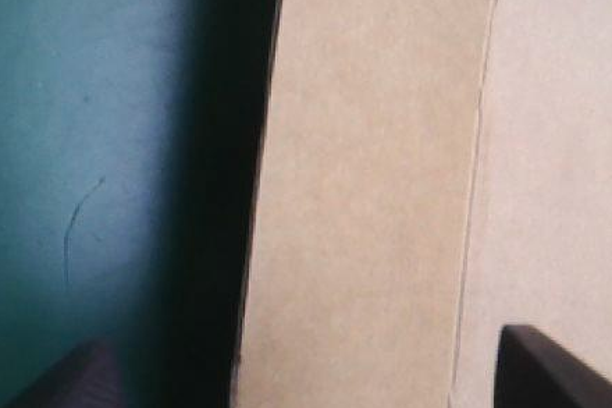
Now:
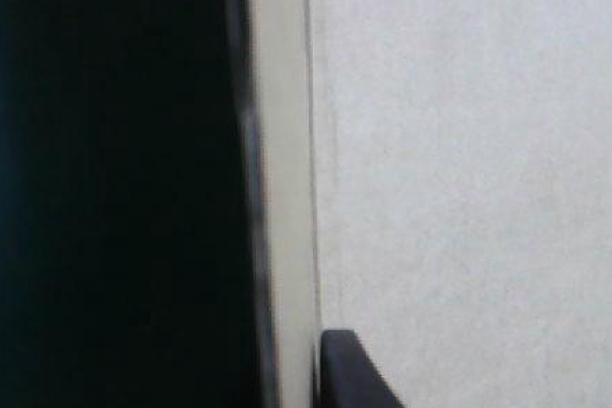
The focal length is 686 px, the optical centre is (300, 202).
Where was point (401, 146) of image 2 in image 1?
[531, 232]
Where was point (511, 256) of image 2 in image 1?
[607, 344]
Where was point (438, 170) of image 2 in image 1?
[556, 257]
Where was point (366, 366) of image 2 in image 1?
on the gripper
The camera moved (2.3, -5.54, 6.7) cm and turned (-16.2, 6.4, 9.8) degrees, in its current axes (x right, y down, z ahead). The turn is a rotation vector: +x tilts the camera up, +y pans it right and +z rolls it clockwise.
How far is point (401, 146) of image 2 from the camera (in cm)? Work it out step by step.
In image 1: (531, 232)
Lens distortion: small
Without the rotation = (531, 232) rotated by (16.2, -6.4, -9.8) degrees = (440, 4)
Shift in y = 4 − 146 = -142 px
Pixels from centre = 4 − 202 = -198 px
Depth = (focal length × move down − pixels from centre × move ahead) ÷ shift = (686 × (-5.54) − (-198) × 6.7) ÷ (-142) = (-3800.44 − (-1326.6)) ÷ (-142) = -2473.84 ÷ (-142) = 17.4 cm
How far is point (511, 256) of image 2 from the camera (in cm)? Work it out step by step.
In image 1: (607, 344)
Lens distortion: small
Without the rotation = (607, 344) rotated by (16.2, -6.4, -9.8) degrees = (519, 102)
Shift in y = 102 − 256 = -154 px
Pixels from centre = 102 − 202 = -100 px
Depth = (focal length × move down − pixels from centre × move ahead) ÷ shift = (686 × (-5.54) − (-100) × 6.7) ÷ (-154) = (-3800.44 − (-670)) ÷ (-154) = -3130.44 ÷ (-154) = 20.3 cm
